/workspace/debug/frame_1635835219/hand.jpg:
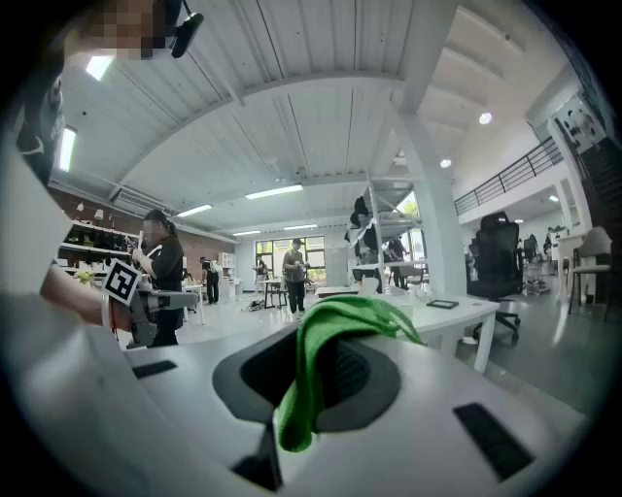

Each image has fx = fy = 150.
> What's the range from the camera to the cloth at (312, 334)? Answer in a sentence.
It's about 0.09 m away.
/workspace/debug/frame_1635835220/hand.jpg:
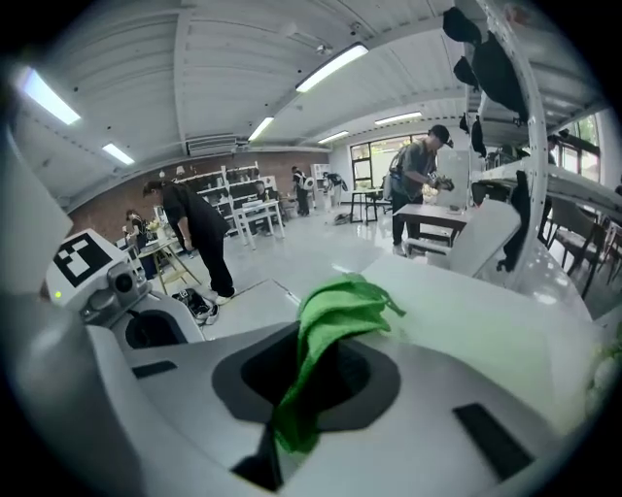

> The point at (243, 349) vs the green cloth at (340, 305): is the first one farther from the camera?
Nope.
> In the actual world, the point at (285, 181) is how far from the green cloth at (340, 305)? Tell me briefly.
Around 5.14 m, point to point.
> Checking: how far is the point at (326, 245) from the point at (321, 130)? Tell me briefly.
About 3.79 m, straight-line.
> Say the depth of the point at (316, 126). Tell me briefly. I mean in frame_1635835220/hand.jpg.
3.54 m or so.
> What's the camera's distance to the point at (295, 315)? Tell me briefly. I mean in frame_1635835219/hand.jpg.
About 3.04 m from the camera.
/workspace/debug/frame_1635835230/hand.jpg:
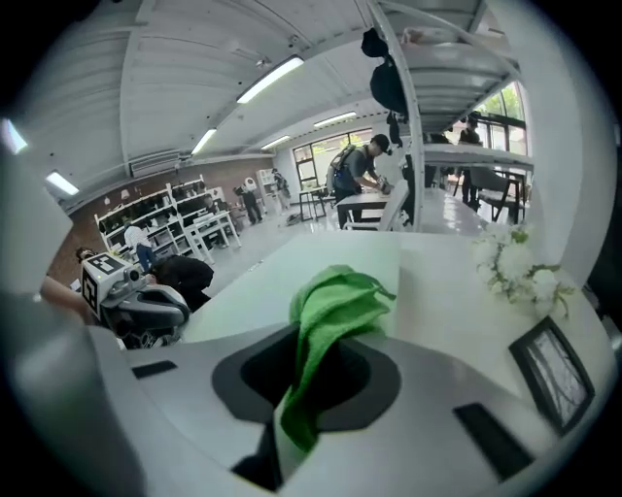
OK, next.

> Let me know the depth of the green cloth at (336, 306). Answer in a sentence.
I'd estimate 0.10 m.
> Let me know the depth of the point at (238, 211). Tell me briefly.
4.30 m or so.
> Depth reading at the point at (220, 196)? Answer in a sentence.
It's about 3.86 m away.
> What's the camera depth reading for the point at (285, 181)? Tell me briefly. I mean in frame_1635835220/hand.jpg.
Roughly 4.54 m.
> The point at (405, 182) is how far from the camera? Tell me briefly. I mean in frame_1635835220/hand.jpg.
Approximately 1.40 m.
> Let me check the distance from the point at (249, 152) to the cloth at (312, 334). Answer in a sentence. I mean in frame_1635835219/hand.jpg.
That's roughly 2.77 m.
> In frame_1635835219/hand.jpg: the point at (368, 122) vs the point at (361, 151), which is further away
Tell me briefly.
Looks like the point at (361, 151).
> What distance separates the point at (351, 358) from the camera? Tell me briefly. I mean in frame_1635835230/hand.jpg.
Approximately 0.07 m.
